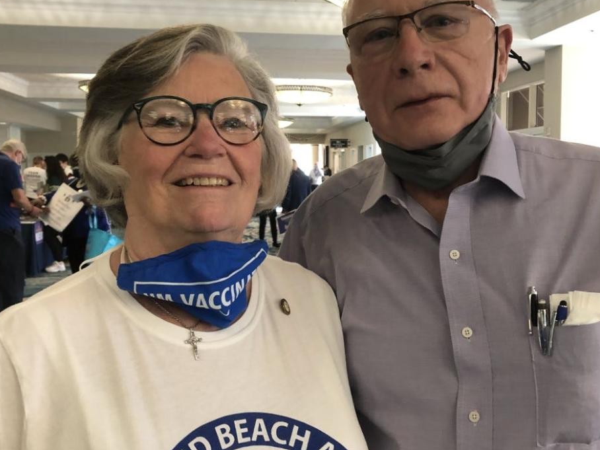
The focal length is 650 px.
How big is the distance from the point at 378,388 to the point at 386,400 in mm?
27

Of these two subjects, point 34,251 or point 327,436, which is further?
point 34,251

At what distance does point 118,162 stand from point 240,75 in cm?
28

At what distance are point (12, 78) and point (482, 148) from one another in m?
15.5

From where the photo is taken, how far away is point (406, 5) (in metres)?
1.34

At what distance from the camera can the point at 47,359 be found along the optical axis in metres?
1.06

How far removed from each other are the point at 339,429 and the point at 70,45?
34.1 feet

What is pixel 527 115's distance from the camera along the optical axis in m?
11.6

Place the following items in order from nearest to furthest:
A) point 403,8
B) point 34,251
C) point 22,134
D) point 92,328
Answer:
point 92,328 < point 403,8 < point 34,251 < point 22,134

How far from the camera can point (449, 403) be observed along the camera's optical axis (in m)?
1.25

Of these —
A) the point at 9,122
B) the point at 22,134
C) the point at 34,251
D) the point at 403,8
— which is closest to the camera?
the point at 403,8

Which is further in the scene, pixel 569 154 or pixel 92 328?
pixel 569 154

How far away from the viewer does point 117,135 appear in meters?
1.23

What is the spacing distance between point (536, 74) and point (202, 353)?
37.2ft

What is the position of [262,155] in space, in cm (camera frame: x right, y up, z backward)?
(-8, 15, -138)

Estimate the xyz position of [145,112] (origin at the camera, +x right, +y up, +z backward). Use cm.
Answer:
(-27, 20, -117)

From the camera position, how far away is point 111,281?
3.88 ft

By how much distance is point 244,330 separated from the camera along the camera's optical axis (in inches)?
47.5

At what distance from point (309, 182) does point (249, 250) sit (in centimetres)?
1183

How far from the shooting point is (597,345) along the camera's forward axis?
1229mm

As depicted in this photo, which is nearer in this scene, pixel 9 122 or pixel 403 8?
pixel 403 8

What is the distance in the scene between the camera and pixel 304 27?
894cm

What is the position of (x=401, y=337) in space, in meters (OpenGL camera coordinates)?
(0.21, -0.23, -1.31)
